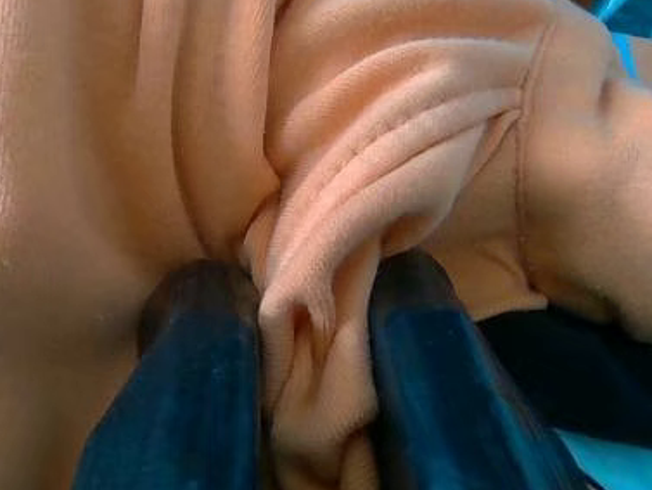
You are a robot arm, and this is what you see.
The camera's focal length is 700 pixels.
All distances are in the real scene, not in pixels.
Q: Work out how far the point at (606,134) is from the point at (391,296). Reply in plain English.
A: Straight line: 44 mm.
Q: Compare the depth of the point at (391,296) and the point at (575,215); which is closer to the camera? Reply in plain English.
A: the point at (391,296)
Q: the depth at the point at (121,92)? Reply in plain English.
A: Around 84 mm.
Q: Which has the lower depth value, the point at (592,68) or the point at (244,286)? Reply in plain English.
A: Should be the point at (244,286).
